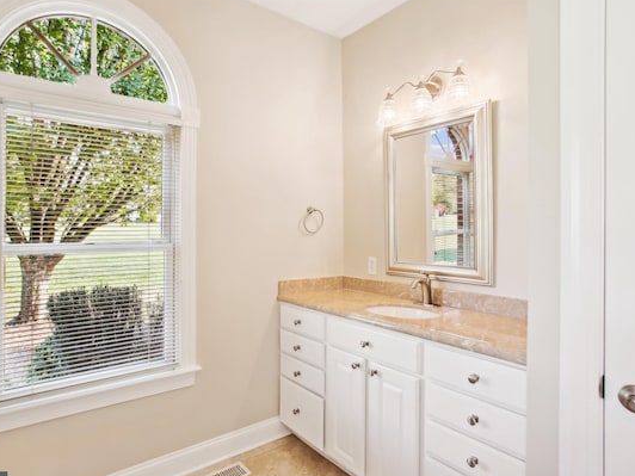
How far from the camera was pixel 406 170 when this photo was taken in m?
2.30

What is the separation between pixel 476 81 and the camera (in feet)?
6.41

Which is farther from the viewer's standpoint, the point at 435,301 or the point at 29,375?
the point at 435,301

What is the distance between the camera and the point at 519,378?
123 cm

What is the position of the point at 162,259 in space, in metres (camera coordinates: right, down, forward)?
(-0.84, 0.12, 2.02)

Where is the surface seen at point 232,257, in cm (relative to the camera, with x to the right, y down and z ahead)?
(-51, 11, 222)

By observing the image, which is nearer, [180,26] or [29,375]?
[29,375]

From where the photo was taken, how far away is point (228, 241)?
221 centimetres

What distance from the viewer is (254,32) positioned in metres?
2.32

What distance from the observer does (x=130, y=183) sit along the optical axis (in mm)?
1907

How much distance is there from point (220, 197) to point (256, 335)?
87 cm

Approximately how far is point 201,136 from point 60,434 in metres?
1.62

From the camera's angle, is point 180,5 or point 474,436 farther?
point 180,5

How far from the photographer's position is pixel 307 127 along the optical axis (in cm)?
256

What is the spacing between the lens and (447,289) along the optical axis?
2084mm

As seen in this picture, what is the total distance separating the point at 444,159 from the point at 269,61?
1.24 meters

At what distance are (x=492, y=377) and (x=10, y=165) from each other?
211 cm

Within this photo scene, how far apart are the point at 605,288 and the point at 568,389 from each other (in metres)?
0.29

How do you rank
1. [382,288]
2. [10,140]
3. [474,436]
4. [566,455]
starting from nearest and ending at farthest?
[566,455] < [474,436] < [10,140] < [382,288]

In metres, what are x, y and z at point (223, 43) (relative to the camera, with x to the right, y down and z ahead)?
(-0.55, -1.13, 2.19)

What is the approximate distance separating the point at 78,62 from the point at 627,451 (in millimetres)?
2524

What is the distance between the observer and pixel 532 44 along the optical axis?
3.59ft

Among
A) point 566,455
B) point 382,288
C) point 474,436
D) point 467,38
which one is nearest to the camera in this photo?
point 566,455
